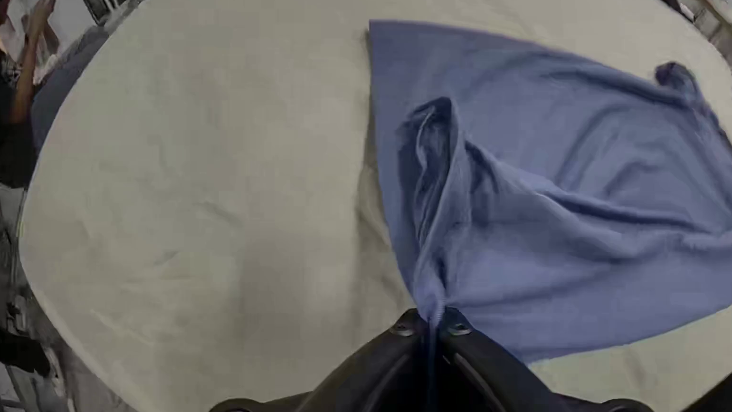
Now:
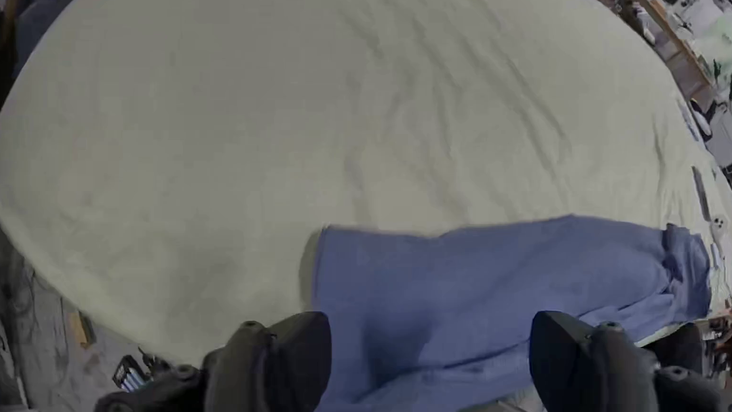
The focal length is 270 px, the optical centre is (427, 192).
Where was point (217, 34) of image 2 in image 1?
[210, 110]
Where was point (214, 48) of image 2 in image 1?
[208, 129]
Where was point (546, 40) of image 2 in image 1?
[594, 47]
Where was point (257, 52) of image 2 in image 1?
[253, 129]
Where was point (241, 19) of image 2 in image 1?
[234, 87]
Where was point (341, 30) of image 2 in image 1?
[348, 83]
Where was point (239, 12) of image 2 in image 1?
[231, 78]
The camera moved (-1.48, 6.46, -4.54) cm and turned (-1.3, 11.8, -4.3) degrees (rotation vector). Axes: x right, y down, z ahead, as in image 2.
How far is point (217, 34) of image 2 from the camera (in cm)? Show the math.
Match in image 1: (210, 110)
Lens distortion: too large to triangulate
Depth ≈ 18.9 cm
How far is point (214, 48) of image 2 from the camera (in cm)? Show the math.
Match in image 1: (208, 129)
Lens distortion: too large to triangulate
Depth ≈ 18.4 cm
